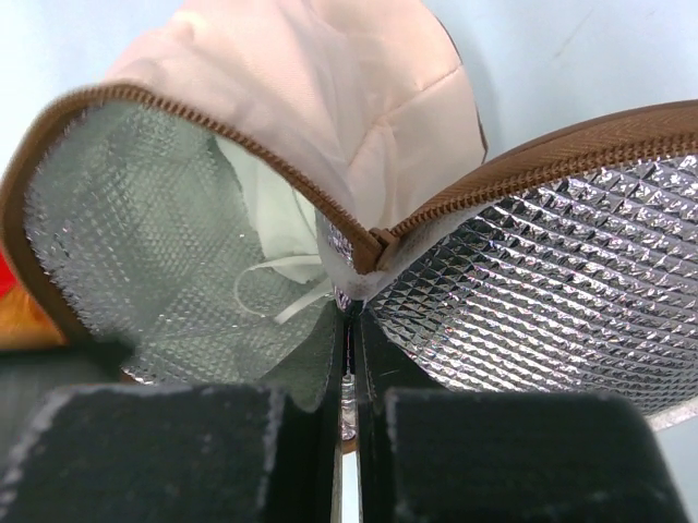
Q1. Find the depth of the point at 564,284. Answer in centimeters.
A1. 14.7 centimeters

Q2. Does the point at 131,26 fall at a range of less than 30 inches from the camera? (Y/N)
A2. Y

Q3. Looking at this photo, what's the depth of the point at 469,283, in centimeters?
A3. 15.1 centimeters

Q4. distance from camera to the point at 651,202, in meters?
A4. 0.119 meters

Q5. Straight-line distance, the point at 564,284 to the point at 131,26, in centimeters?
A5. 42.4 centimeters

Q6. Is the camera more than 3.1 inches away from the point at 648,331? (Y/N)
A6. Y

